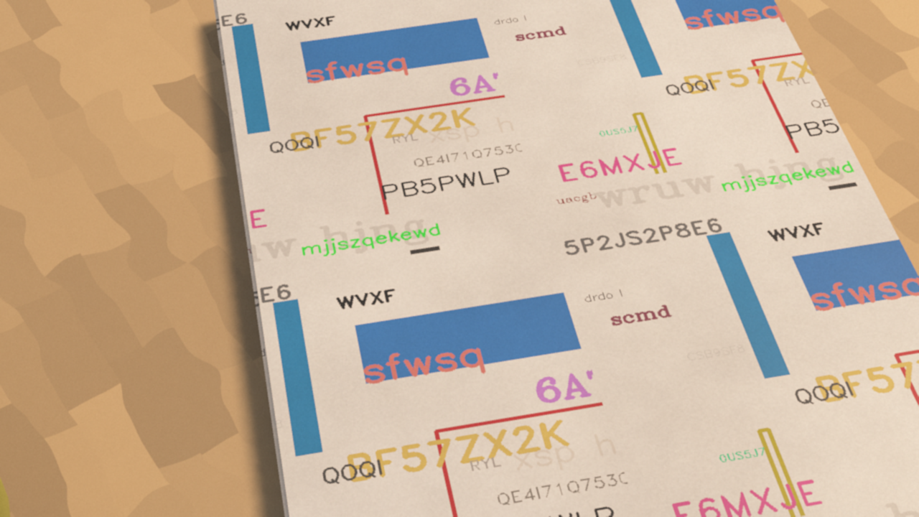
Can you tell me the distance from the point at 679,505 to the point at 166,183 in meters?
0.175

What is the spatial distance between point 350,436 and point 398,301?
0.043m

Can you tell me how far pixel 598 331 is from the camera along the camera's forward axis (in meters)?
0.400

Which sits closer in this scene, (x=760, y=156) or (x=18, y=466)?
(x=18, y=466)

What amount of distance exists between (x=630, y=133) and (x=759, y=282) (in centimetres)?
6.3

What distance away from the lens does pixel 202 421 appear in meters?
0.396

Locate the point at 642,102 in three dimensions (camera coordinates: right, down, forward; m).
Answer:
(0.051, -0.044, 0.457)

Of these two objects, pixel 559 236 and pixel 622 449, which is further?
pixel 559 236

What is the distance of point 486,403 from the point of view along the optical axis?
385 millimetres

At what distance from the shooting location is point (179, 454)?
38.9 cm

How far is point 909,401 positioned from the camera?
383mm

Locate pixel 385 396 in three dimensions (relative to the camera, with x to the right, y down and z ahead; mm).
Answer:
(-18, 33, 388)

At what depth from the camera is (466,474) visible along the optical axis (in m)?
0.372

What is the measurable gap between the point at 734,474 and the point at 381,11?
0.191 metres

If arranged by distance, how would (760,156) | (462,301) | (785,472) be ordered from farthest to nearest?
(760,156) → (462,301) → (785,472)

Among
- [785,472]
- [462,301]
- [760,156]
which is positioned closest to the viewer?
[785,472]

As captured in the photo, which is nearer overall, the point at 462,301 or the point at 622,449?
the point at 622,449

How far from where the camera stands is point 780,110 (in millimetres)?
454

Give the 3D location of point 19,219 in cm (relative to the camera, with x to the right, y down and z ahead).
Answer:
(-12.0, -1.1, 44.5)

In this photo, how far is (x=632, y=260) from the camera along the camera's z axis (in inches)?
16.38

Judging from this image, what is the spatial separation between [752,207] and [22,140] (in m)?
0.206

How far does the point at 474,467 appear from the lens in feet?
1.224

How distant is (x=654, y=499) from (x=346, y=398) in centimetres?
7.6
